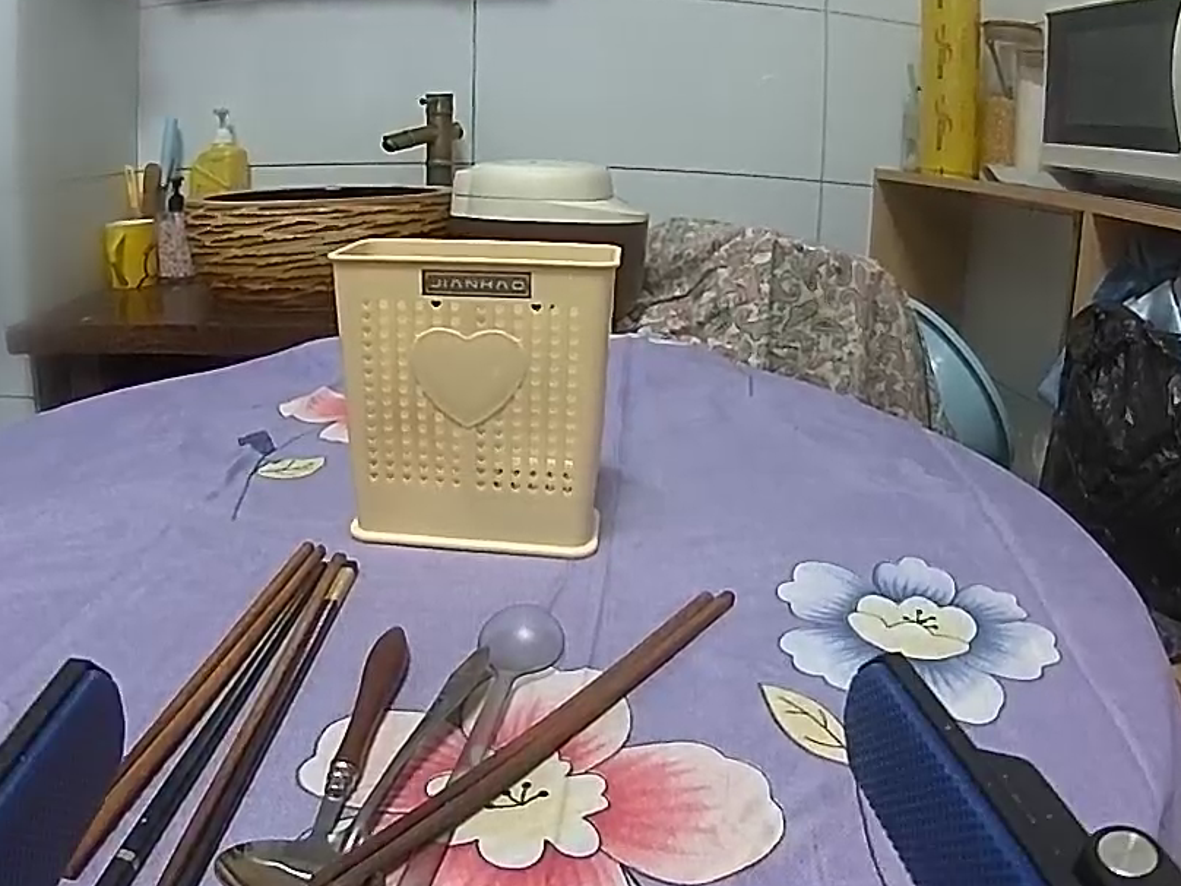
Suppose the microwave at pixel x=1149, y=60 gets flicked horizontally so it leaves the picture as soon as possible. Does it go right or left?
Right
If something struck the woven basin at pixel x=263, y=244 on its right as seen in the photo, would the woven basin at pixel x=263, y=244 move toward the middle or the edge of the frame?
The edge
